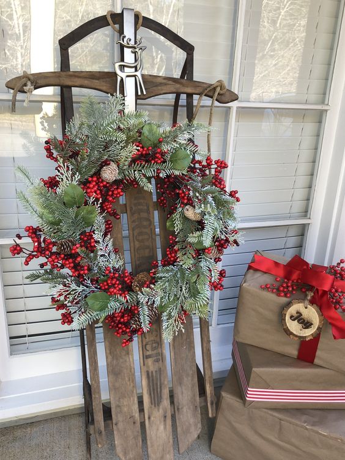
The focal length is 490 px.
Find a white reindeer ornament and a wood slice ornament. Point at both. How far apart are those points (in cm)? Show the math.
White reindeer ornament: at (129, 65), depth ≈ 110.2 cm
Wood slice ornament: at (302, 320), depth ≈ 116.4 cm
Offset across the image ≈ 71.1 cm
Depth offset = 116.4 - 110.2 = 6.2 cm
Total distance = √(offset across the image² + depth offset²) = √(71.1² + 6.2²) = 71.4 cm
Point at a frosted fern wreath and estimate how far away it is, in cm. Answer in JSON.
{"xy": [89, 228], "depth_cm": 111.8}
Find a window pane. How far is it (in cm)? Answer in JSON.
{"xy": [274, 162], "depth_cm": 151.1}
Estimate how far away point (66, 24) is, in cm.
123.1
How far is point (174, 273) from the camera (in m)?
1.12
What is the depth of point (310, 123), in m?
1.50
